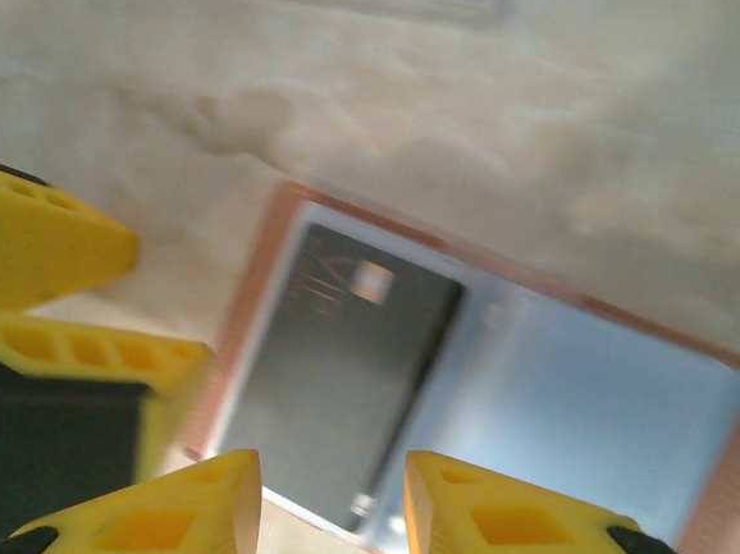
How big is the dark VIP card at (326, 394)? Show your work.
True span ≈ 8.7 cm
Endpoints: (282, 495), (389, 254)
Span in the image = √((389 - 282)² + (495 - 254)²) = 264 px
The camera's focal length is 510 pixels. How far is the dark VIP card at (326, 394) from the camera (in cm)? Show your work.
Depth = focal length · true span / span in the image = 510 · 8.7 / 264 = 16.8 cm
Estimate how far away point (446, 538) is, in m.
0.066
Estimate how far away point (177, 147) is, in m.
0.187
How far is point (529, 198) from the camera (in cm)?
15.4
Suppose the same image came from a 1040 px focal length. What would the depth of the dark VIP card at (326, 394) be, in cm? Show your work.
Depth = focal length · true span / span in the image = 1040 · 8.7 / 264 = 34.3 cm
